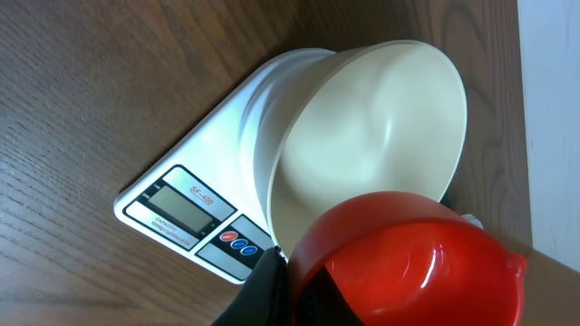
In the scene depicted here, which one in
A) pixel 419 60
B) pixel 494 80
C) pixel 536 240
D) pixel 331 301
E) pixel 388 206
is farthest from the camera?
pixel 536 240

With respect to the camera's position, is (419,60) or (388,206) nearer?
(388,206)

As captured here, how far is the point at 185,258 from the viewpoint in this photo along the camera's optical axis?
0.877 ft

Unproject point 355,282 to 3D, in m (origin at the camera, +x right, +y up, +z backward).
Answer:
(0.023, -0.043, -0.105)

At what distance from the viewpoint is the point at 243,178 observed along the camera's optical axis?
9.34 inches

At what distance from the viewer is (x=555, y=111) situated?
43.5 cm

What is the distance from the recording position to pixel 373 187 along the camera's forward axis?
0.271 metres

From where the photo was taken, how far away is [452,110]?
21.0 cm

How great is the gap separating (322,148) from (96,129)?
16.6 cm

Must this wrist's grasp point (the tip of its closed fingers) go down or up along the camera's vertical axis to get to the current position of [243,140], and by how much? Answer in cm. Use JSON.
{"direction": "up", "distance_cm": 5.0}

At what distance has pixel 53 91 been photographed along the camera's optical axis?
0.176 metres

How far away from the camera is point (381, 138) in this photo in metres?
0.265

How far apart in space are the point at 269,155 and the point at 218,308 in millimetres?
233

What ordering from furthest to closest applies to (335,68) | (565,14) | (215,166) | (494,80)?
(494,80) → (565,14) → (215,166) → (335,68)

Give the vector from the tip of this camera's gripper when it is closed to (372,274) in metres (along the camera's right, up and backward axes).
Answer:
(0.029, -0.006, -0.010)

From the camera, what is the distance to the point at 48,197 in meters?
0.196

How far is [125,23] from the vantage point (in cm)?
18.0

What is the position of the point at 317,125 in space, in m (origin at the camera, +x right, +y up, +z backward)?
(0.020, 0.031, -0.239)

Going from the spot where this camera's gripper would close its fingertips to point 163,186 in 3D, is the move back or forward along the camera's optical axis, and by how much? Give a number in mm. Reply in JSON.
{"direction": "forward", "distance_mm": 117}

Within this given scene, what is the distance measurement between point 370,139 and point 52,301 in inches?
11.31

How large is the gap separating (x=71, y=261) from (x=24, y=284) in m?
0.031

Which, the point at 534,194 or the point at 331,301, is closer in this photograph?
the point at 331,301

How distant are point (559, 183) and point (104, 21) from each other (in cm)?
73.0

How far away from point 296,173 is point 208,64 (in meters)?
0.107

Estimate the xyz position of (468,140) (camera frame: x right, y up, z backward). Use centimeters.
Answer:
(25.6, 3.3, -42.4)

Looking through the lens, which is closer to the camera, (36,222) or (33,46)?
(33,46)

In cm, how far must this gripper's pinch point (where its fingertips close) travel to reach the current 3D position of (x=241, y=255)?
19.4
